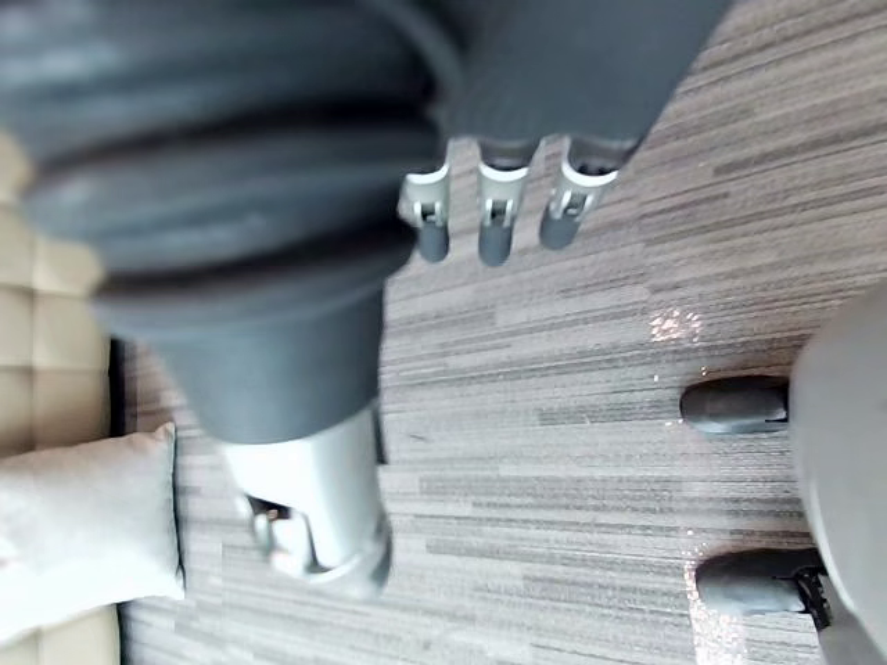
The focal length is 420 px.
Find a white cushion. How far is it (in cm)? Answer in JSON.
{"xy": [85, 532], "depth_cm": 88.1}
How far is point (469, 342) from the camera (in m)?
0.667
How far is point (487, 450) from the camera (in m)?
0.658
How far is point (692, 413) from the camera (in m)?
0.503
